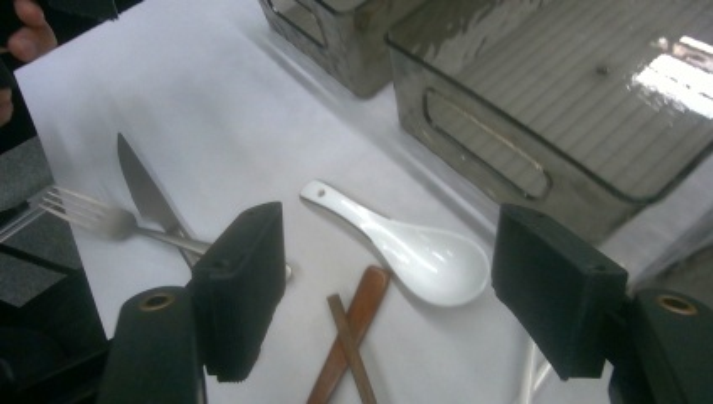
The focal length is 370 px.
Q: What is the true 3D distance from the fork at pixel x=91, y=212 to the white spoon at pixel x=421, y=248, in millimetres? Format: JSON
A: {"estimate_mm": 247}
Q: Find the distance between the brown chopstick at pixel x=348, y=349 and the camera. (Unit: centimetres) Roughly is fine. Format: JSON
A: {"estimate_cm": 19}
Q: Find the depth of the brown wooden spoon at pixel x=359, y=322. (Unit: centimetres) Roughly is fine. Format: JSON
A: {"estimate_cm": 20}
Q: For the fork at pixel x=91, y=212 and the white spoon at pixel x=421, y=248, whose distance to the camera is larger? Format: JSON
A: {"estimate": "fork"}
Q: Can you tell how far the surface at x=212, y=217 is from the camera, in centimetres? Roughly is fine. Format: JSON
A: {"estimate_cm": 26}
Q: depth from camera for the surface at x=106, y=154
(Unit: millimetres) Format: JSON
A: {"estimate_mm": 310}
